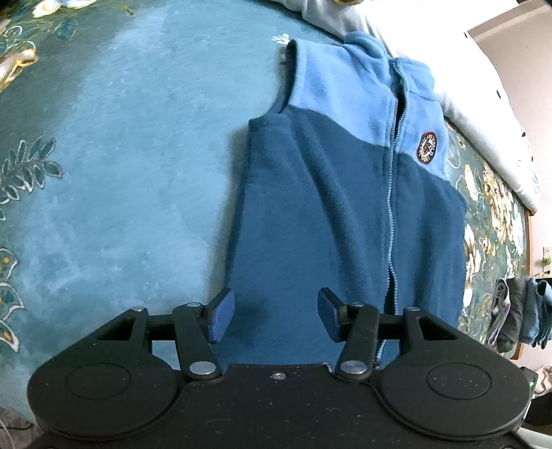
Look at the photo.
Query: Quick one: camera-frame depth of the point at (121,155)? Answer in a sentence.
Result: The range from the camera to the point at (121,155) is 0.194 metres.
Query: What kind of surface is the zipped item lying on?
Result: Teal fabric with a floral pattern
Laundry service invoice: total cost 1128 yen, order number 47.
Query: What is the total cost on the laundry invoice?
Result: The total cost is 1128 yen.
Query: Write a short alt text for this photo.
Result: Blue fleece garment laid out before a black gripper
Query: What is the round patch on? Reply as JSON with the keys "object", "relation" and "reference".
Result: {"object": "round patch", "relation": "on", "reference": "blue fleece garment"}
